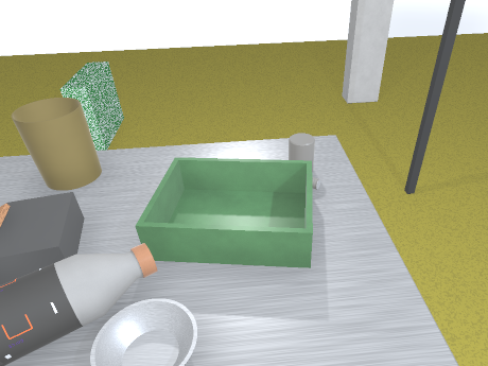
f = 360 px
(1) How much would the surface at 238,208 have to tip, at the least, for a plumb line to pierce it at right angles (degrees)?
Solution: 0
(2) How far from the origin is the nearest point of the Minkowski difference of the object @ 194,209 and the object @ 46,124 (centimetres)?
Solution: 12.6
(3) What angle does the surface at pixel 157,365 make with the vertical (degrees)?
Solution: 90
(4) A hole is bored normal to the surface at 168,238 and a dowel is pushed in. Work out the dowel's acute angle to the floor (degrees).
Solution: 0
